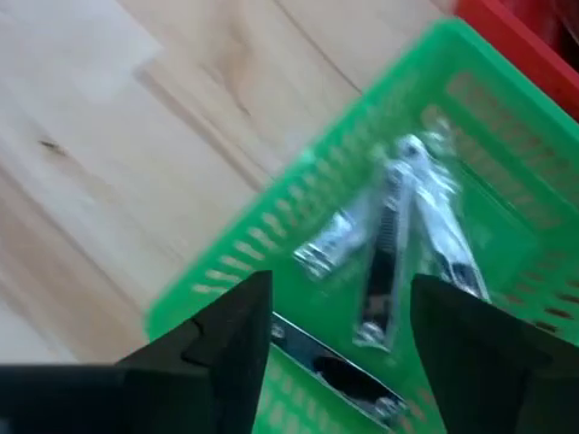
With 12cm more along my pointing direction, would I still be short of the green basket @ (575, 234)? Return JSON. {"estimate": false}
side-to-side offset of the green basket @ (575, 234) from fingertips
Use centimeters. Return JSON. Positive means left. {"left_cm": -10.2}
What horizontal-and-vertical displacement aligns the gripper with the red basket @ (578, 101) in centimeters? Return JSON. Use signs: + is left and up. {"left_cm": -8.9, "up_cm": 4.6}
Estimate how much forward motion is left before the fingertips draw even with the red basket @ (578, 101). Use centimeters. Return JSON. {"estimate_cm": 5.1}
